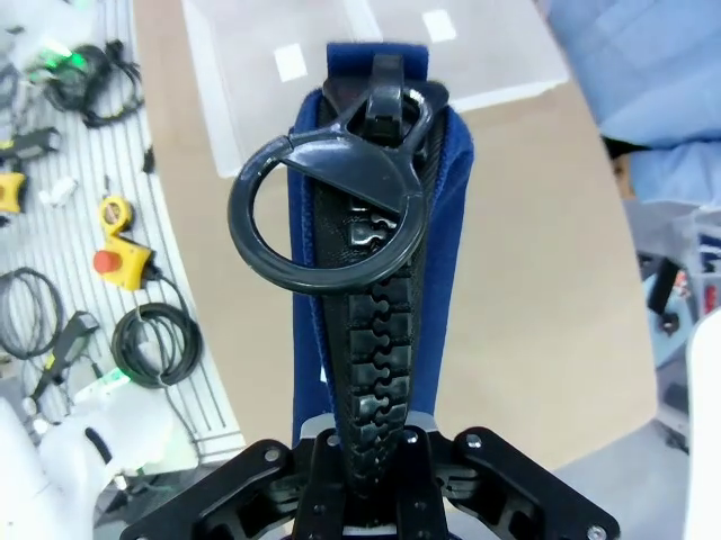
Is pixel <318, 105> nearer than 0.05 m to the camera or not?
No
Estimate the depth separation of pixel <217, 420> relative to pixel <535, 379>. No need to be exact.
Around 0.15 m
How far does pixel <475, 214> lie from the point of view of this shot? No need to be exact.
Around 0.49 m
Between pixel <593, 320> and pixel <445, 140>, what's the distance? No need to be exact.
Around 0.50 m
What's the camera's distance to pixel <445, 140>? No need to be exact.
Around 0.10 m
For the log: distance between pixel <475, 214> and pixel <535, 379>? No need to be exact.
Around 0.23 m
How far from the camera would you say pixel <651, 152> is? No need to be exact.
Around 0.51 m
What's the range from the camera to pixel <593, 320>? No need to be exact.
Around 0.50 m
